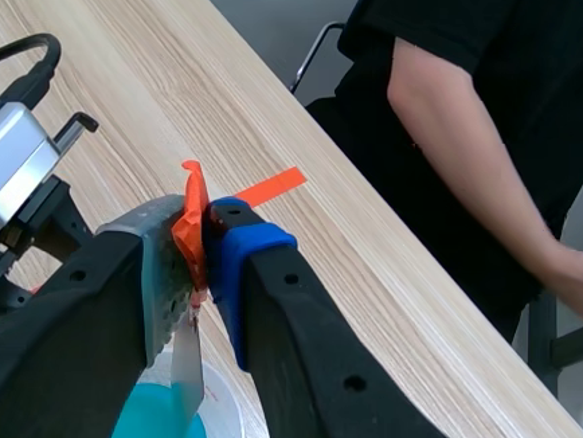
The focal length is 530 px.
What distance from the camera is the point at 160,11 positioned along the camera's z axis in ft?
1.918

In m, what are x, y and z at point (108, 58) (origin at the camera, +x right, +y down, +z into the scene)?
(-0.188, -0.165, 0.521)

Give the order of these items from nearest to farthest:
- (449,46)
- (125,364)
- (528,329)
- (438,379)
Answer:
(125,364), (438,379), (449,46), (528,329)

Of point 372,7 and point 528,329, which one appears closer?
point 372,7

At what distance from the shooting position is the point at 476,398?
475 millimetres

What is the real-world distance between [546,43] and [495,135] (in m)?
0.108

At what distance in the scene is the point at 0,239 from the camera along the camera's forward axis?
0.227 m

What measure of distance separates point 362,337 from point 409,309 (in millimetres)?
61

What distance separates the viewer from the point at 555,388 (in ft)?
4.285

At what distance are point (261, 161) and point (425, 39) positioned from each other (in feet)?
0.746

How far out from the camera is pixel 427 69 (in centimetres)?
58.9

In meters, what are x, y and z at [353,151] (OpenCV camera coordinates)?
(0.083, -0.092, 0.721)

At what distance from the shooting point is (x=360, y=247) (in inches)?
20.28

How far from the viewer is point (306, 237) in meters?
0.499

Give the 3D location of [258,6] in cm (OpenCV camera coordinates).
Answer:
(-6.0, -38.4, 93.4)

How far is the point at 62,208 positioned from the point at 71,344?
17.9cm

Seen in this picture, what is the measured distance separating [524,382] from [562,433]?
51 millimetres

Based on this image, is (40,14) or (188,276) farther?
(40,14)

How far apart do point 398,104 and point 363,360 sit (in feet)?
1.955

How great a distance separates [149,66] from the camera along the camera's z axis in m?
0.536

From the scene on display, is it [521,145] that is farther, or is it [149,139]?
[521,145]

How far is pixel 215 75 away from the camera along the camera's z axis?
0.564m

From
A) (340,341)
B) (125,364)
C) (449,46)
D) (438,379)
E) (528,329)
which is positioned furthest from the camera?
(528,329)
